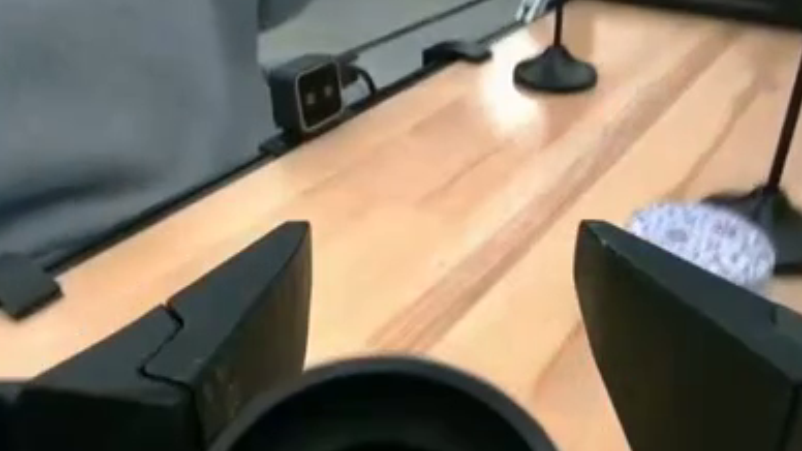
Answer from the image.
side-to-side offset of the grey sweater at pixel x=23, y=5 from fingertips

Probably 245 mm to the left.

In this picture, how far from the camera is the grey sweater at pixel x=23, y=5?

Close to 440 mm.

